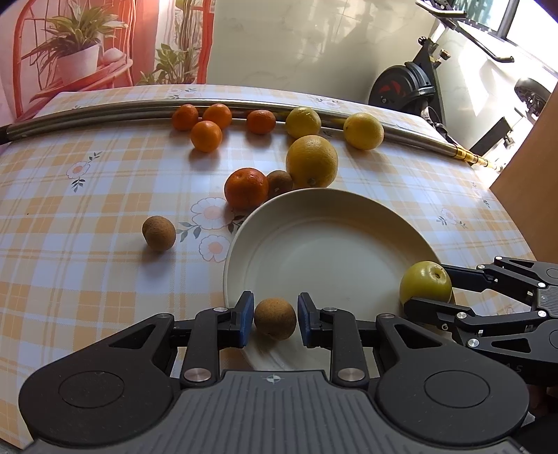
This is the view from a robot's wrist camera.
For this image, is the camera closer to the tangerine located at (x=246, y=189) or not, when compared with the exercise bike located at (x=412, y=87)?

Yep

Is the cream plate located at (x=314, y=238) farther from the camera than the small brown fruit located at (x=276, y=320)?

Yep

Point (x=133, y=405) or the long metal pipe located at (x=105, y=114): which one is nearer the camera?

Point (x=133, y=405)

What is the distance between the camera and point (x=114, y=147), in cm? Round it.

About 26 centimeters

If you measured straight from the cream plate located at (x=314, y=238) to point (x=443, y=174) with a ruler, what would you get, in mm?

About 323 millimeters

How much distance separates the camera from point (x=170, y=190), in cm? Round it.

About 24 centimeters

